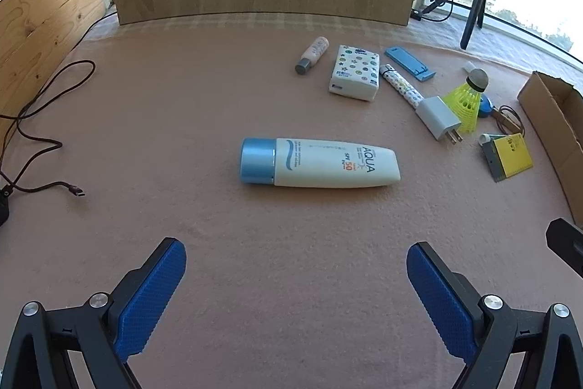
By true physical size, the smaller of the patterned white box at x=355, y=72 and the blue cap at x=258, y=161 is the blue cap.
In this photo, the way the patterned white box at x=355, y=72 must go, left or right, to reach the blue cap at x=258, y=161 is left.
The answer for where the patterned white box at x=355, y=72 is vertically in the image relative to the blue cap at x=258, y=161 is up.
